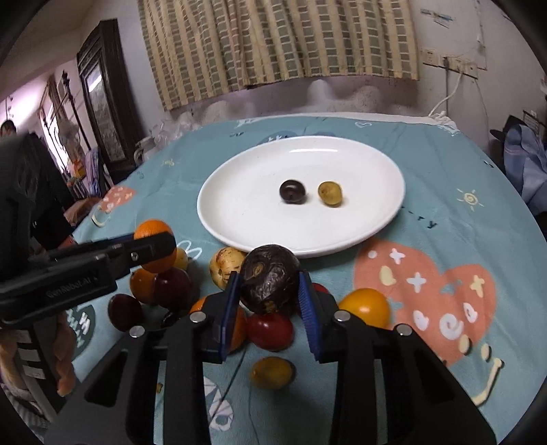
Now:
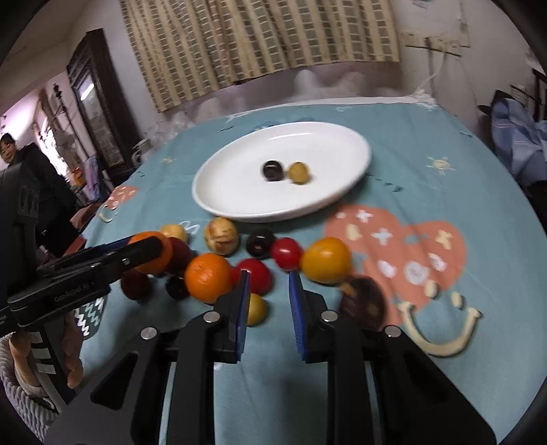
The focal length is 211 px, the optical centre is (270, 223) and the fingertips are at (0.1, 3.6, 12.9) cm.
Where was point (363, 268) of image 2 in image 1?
[397, 318]
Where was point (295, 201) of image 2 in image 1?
[319, 234]
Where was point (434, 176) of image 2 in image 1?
[466, 211]
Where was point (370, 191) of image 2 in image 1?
[404, 226]
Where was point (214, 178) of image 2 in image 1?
[222, 193]
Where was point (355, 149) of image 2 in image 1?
[387, 174]
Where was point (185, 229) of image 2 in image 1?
[185, 252]
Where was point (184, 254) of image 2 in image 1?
[183, 285]
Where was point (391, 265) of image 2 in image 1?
[427, 316]
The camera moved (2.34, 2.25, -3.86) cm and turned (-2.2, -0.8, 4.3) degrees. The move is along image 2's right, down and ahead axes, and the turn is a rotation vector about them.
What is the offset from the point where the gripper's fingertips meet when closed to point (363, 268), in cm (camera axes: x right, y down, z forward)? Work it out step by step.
Same point in image 1: (397, 318)
Lens distortion: too large to triangulate
Depth by eye ≈ 16.1 cm
Right of the camera ≈ 7.8 cm
Down from the camera ≈ 3.8 cm
From the fingertips = (right, down, depth) − fingertips = (7.8, 3.8, 16.1) − (0.1, 3.6, 12.9) = (7.7, 0.2, 3.2) cm
If I closed now, would that point be between the fingertips? no
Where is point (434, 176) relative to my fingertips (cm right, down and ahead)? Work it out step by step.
Same point in image 1: (466, 211)
Lens distortion: too large to triangulate
Depth by eye ≈ 20.2 cm
Right of the camera ≈ 20.8 cm
Down from the camera ≈ -6.0 cm
From the fingertips = (right, down, depth) − fingertips = (20.8, -6.0, 20.2) − (0.1, 3.6, 12.9) = (20.7, -9.6, 7.3) cm
If I closed now, would that point be between the fingertips? no
